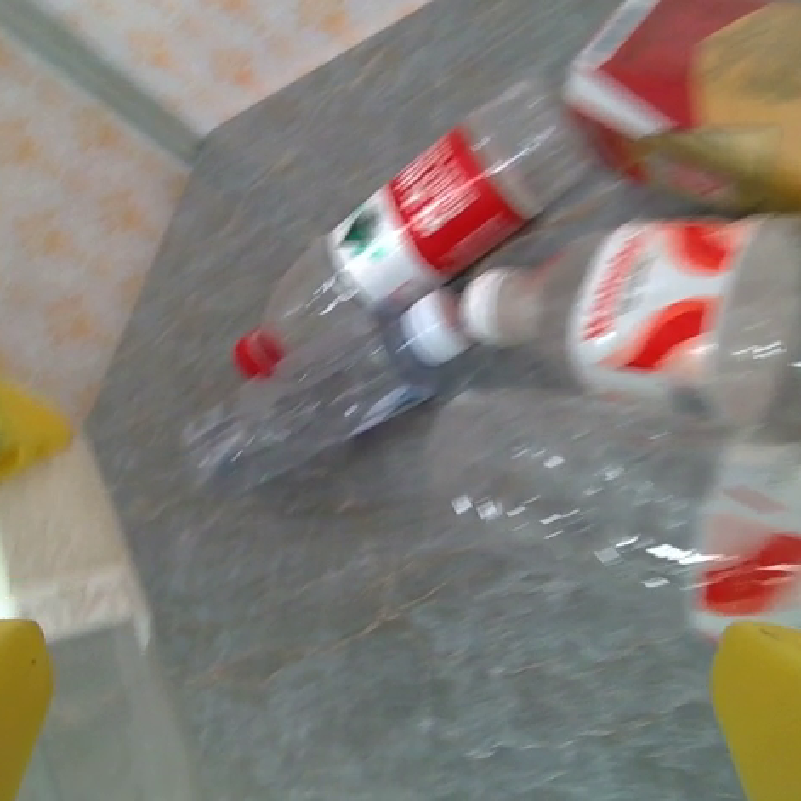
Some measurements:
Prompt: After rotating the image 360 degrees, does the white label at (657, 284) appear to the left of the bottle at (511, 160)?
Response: no

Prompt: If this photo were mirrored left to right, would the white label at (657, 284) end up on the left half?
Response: yes

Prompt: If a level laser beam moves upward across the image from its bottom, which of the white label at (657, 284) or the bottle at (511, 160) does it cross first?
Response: the white label

